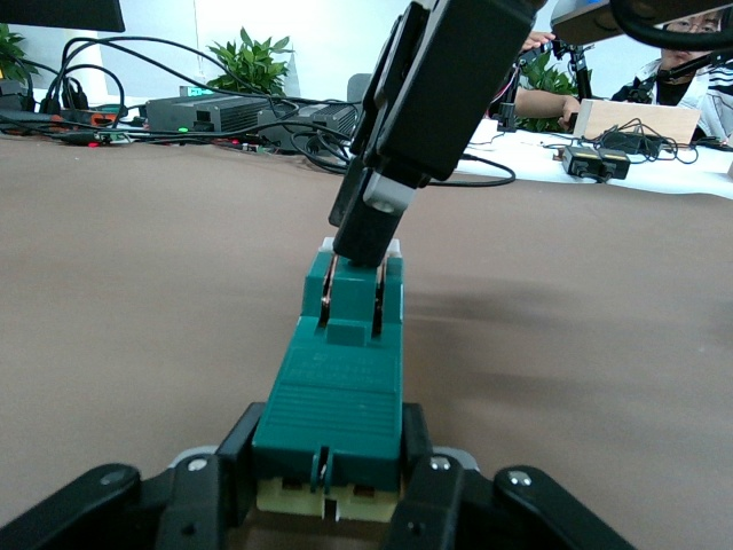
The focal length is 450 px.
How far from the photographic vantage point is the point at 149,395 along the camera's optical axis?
18.1cm

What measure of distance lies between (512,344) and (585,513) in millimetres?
143

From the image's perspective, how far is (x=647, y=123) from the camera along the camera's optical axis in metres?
1.06

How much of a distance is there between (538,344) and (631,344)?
0.06m

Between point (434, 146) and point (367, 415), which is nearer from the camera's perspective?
point (367, 415)

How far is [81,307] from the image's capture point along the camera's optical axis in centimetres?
23.7

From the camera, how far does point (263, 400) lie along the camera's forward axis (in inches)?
7.23

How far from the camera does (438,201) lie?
1.549 feet

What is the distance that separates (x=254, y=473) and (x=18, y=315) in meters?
0.18

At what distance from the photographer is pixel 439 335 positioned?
238 mm

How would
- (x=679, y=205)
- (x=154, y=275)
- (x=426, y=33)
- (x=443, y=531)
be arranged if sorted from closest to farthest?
1. (x=443, y=531)
2. (x=426, y=33)
3. (x=154, y=275)
4. (x=679, y=205)

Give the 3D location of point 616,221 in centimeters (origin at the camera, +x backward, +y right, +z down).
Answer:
(-45.2, 25.4, -6.0)

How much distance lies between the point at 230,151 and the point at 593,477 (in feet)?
1.93

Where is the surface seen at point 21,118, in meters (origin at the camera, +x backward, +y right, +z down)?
(-0.642, -0.508, -0.236)

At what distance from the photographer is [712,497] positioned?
156mm

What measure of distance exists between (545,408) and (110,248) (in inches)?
11.54

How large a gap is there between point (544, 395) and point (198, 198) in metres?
0.35

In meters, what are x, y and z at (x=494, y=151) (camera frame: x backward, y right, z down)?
(-0.844, 0.238, -0.245)

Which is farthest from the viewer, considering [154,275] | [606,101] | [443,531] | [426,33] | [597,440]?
[606,101]

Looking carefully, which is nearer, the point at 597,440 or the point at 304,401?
the point at 304,401

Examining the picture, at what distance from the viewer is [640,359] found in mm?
231

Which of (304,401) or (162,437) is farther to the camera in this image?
(162,437)

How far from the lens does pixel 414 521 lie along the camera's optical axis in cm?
8.7
